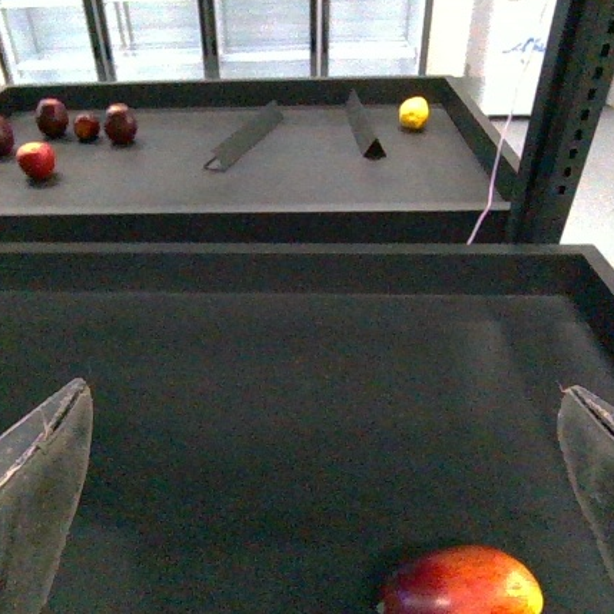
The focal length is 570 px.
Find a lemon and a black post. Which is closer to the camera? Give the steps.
Lemon: at (414, 112), depth ≈ 133.5 cm
Black post: at (571, 86), depth ≈ 68.0 cm
Comparison: 68.0 < 133.5
Closer: black post
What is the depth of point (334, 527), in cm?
50.4
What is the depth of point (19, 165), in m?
1.139
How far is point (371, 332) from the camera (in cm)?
73.6
